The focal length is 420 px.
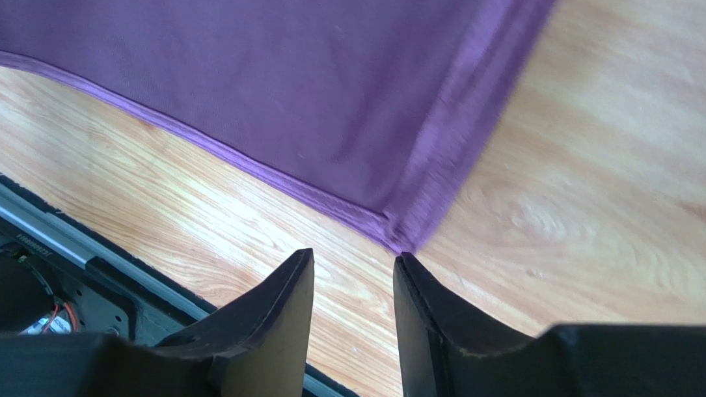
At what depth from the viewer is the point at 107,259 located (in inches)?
12.87

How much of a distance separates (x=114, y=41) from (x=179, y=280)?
0.157 meters

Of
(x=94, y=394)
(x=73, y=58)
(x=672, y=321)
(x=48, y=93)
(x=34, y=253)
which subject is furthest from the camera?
(x=34, y=253)

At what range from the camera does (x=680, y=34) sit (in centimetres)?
12.7

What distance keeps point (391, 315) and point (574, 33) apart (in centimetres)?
15.5

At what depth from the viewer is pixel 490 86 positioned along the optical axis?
0.509ft

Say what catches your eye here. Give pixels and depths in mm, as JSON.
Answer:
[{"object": "black base rail", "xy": [89, 260], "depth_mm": 328}]

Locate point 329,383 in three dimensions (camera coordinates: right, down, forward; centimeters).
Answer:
(-1.6, 12.5, 27.9)

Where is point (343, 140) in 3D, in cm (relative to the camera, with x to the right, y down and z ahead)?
(-0.4, -2.6, 19.0)

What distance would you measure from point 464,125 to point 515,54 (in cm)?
3.1

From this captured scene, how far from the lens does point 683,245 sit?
153 millimetres

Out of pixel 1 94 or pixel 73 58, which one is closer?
pixel 73 58

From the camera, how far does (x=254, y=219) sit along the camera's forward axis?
0.234 meters

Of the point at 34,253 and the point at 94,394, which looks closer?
the point at 94,394

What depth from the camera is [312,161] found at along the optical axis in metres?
0.201

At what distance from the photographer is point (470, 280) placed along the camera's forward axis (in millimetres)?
196

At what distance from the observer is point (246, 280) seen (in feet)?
0.856

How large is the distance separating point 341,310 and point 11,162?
27.0 centimetres
